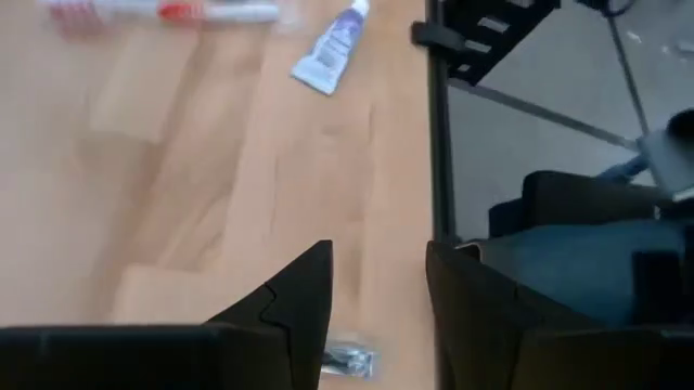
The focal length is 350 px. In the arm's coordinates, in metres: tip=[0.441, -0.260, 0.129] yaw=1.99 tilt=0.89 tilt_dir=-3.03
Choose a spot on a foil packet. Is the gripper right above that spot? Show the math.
Foil packet: pixel (347, 358)
Where the gripper would land: (297, 319)
Offset right in the picture: about 0.030 m
Offset up in the picture: about -0.021 m
Picture right, in the arm's axes = (cos(yaw), sin(yaw)) = (cos(1.99), sin(1.99)) = (-0.407, 0.913)
Picture up, in the arm's axes = (-sin(yaw), cos(yaw)) = (-0.913, -0.407)
Move = offset right * picture right + offset up * picture up = 0.030 * (-0.407, 0.913) + (-0.021) * (-0.913, -0.407) = (0.007, 0.036) m
New position = tip + move = (0.441, -0.260) + (0.007, 0.036) = (0.448, -0.224) m
Length of the move = sqrt(0.007^2 + 0.036^2) = 0.037 m
Lined up (within 0.02 m)? 0.037 >= 0.02, so no
